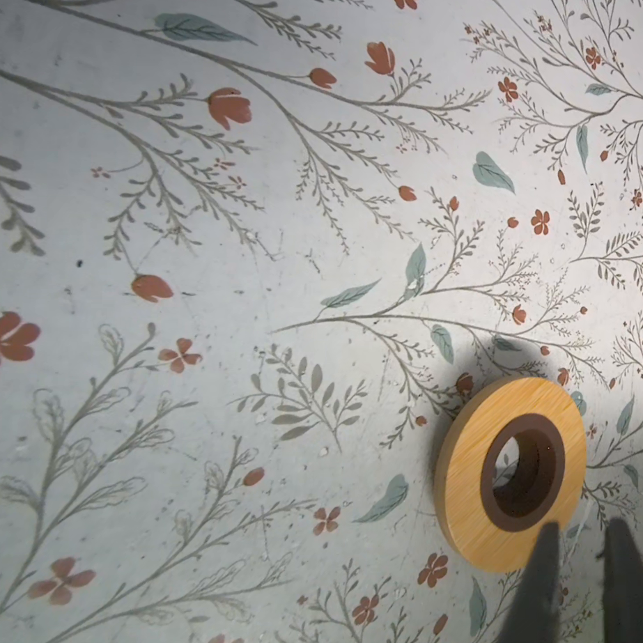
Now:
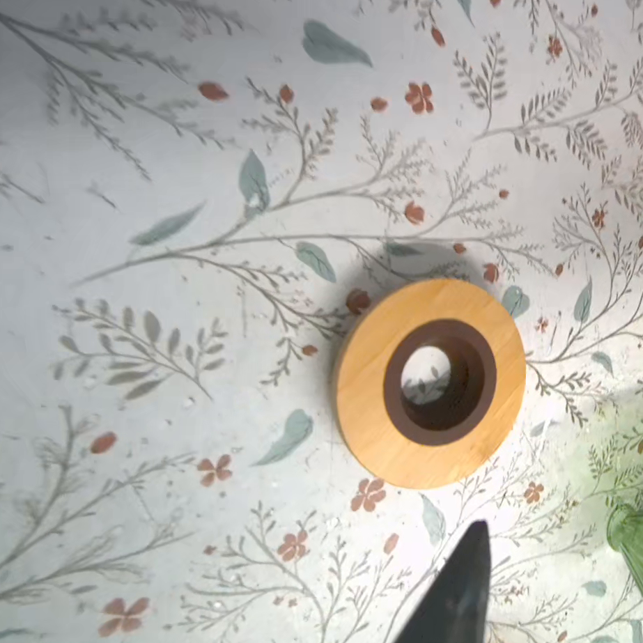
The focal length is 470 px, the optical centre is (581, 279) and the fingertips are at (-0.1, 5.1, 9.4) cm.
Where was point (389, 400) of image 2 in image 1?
[484, 481]
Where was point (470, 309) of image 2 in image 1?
[554, 409]
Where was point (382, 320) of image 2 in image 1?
[491, 407]
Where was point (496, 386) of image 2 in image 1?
[561, 484]
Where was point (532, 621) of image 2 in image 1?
out of view
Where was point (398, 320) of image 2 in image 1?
[503, 409]
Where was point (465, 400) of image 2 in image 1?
[532, 492]
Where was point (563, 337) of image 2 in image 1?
[606, 446]
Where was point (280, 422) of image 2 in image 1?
[384, 484]
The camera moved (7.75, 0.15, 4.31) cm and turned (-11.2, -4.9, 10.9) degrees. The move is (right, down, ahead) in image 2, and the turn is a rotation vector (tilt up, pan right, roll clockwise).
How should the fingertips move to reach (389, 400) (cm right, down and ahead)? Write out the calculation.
In image 1: (484, 481)
Lens distortion: small
Without the rotation = (484, 481) rotated by (11.2, 4.9, -10.9) degrees = (558, 388)
Shift in x = 558 − 389 = 169 px
Pixels from centre = 558 − 581 = -23 px
Depth = (focal length × move right − pixels from centre × move ahead) ÷ shift = (470 × 7.75 − (-23) × 4.31) ÷ 169 = (3642.5 − (-99.13)) ÷ 169 = 3741.63 ÷ 169 = 22.1 cm
Right of the camera ≈ -9.1 cm
Down from the camera ≈ 5.3 cm
From the fingertips = (right, down, depth) − fingertips = (-9.1, 5.3, 22.1) − (-0.1, 5.1, 9.4) = (-9.0, 0.2, 12.7) cm
Between the fingers? no
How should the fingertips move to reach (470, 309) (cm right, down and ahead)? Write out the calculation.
In image 1: (554, 409)
Lens distortion: small
Without the rotation = (554, 409) rotated by (11.2, 4.9, -10.9) degrees = (610, 313)
Shift in x = 610 − 470 = 140 px
Pixels from centre = 610 − 581 = 29 px
Depth = (focal length × move right − pixels from centre × move ahead) ÷ shift = (470 × 7.75 − 29 × 4.31) ÷ 140 = (3642.5 − 124.99) ÷ 140 = 3517.51 ÷ 140 = 25.1 cm
Right of the camera = (x − centre x) × depth ÷ focal length = (470 − 581) × 25.1 ÷ 470 = -5.9 cm
Down from the camera = (y − centre y) × depth ÷ focal length = (309 − 279) × 25.1 ÷ 470 = 1.6 cm
From the fingertips = (right, down, depth) − fingertips = (-5.9, 1.6, 25.1) − (-0.1, 5.1, 9.4) = (-5.8, -3.5, 15.7) cm
Between the fingers? no
